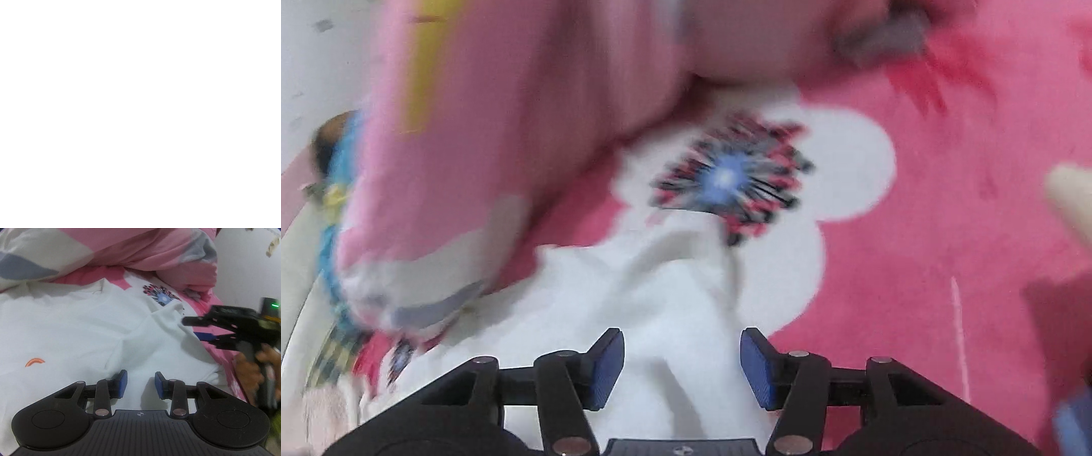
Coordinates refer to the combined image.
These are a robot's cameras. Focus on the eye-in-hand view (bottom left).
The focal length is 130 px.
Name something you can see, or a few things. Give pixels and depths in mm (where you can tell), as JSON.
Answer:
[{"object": "bunched pink quilt", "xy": [140, 248], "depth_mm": 287}, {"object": "white wall", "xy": [246, 271]}, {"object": "white garment", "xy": [79, 333], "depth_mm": 149}]

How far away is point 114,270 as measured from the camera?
1.003 feet

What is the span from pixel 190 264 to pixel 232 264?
137.5 cm

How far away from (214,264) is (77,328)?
1.308 ft

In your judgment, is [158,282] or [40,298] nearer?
[40,298]

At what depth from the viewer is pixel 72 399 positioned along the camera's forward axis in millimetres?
66

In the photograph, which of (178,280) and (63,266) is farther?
(178,280)

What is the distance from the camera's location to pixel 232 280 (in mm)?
1096

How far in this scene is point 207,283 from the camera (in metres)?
0.369

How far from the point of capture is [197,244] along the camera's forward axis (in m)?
0.265

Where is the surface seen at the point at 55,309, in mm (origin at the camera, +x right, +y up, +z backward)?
(-128, 51, -162)

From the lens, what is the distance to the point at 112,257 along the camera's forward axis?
0.892 feet

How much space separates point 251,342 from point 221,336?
6.5 cm

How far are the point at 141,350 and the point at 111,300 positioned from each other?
4.55 inches

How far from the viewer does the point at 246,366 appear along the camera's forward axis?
23.1cm

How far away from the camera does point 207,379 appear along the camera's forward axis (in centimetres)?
18.7

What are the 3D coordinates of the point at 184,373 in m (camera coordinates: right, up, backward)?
(0.062, -0.042, -0.177)

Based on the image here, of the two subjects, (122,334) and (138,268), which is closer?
(122,334)
